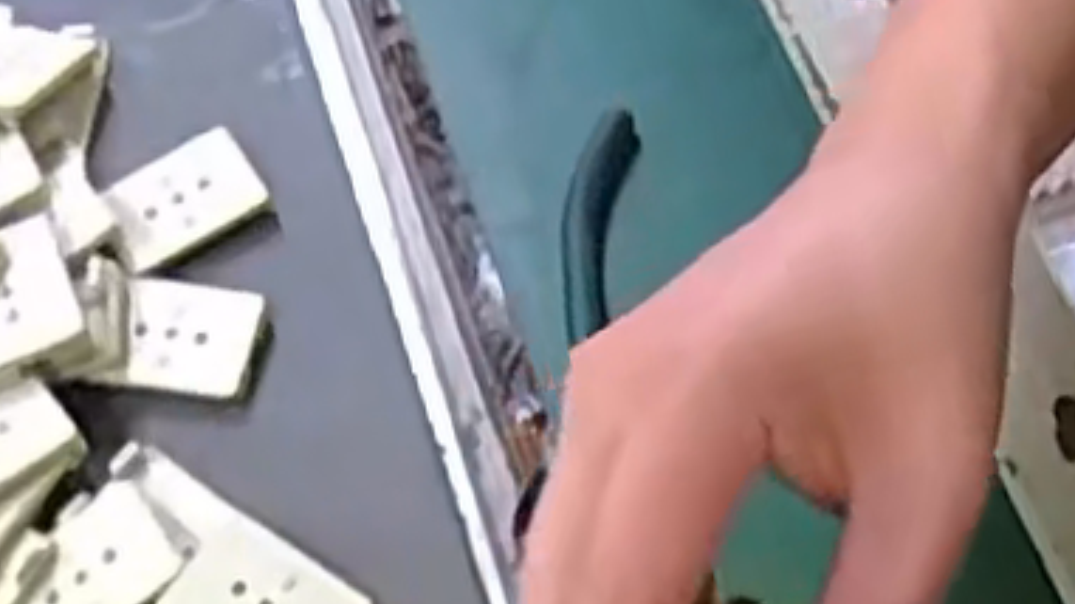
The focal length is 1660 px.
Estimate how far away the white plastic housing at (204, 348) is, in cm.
39.1
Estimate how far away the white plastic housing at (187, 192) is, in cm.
41.0
